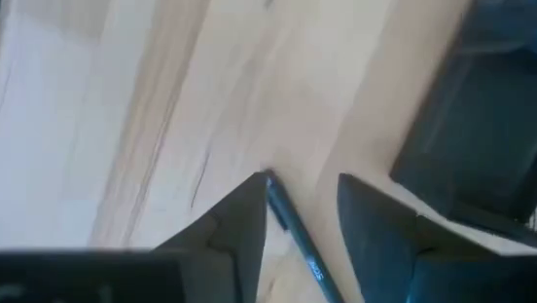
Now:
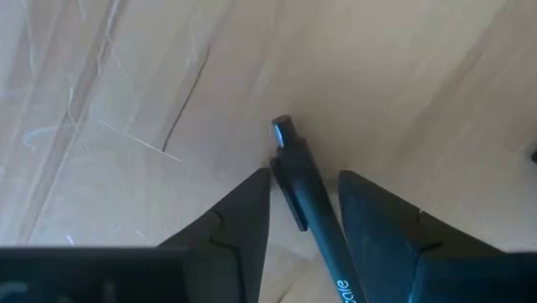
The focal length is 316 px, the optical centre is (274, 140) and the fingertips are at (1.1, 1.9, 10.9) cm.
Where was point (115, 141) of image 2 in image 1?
[164, 207]
